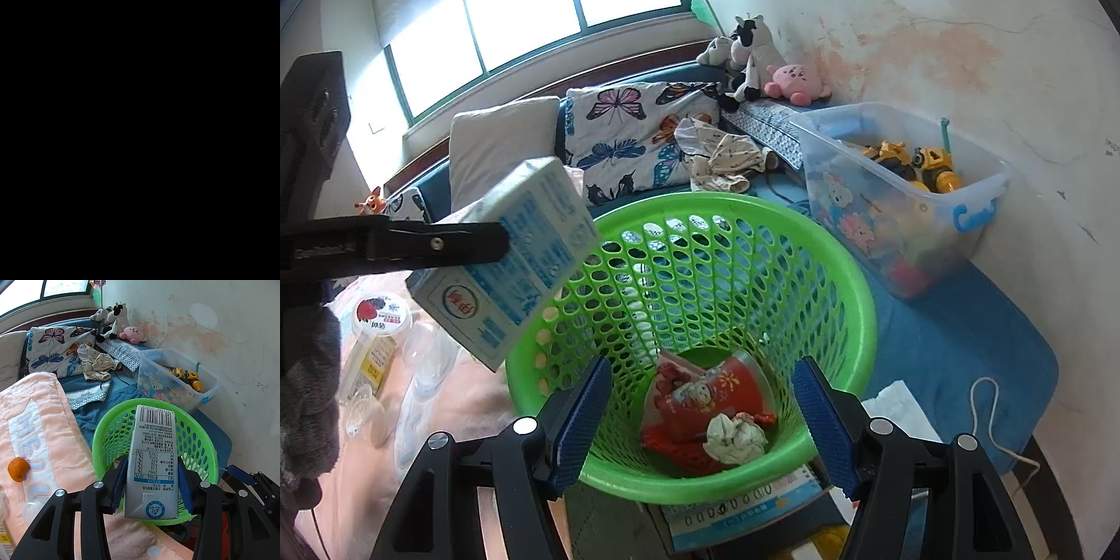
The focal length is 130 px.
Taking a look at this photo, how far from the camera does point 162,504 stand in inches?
3.12

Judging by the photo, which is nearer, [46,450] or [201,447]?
[46,450]

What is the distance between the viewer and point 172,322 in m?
0.700

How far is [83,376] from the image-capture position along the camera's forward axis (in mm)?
811

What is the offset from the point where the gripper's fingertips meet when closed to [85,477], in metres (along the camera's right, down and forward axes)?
(-0.096, 0.046, 0.051)

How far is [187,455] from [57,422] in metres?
0.330

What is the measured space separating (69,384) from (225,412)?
1.001m

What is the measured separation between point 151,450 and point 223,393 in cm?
77.6

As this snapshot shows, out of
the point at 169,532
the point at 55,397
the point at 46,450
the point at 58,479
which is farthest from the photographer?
the point at 169,532

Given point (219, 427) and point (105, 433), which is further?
point (219, 427)

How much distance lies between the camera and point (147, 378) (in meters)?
0.715

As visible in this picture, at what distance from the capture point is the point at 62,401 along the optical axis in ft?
0.928

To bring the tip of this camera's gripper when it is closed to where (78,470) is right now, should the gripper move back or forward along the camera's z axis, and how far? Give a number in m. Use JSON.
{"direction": "forward", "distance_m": 0.055}

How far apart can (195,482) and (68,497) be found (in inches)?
3.32

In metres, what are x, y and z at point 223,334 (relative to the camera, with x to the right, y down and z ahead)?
(0.447, -0.487, 0.509)

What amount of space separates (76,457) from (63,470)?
0.032 m

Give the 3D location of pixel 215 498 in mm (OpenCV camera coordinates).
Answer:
(41, 44, 56)

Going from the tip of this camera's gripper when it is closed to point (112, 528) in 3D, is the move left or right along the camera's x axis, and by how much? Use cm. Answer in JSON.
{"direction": "left", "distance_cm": 5.3}

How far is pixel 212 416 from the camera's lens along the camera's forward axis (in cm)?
79.9

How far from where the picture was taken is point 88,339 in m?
0.865

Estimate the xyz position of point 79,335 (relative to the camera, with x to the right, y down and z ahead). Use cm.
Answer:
(-48.3, -65.9, 79.8)

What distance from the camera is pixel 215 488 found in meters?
0.064

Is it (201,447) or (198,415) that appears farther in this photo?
(198,415)

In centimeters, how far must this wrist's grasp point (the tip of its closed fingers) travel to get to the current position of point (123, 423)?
18.1

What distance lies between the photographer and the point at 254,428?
58.3 centimetres

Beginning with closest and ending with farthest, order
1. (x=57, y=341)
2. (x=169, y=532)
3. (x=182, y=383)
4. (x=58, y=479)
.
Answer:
(x=58, y=479) < (x=169, y=532) < (x=182, y=383) < (x=57, y=341)

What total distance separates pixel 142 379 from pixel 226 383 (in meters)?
0.500
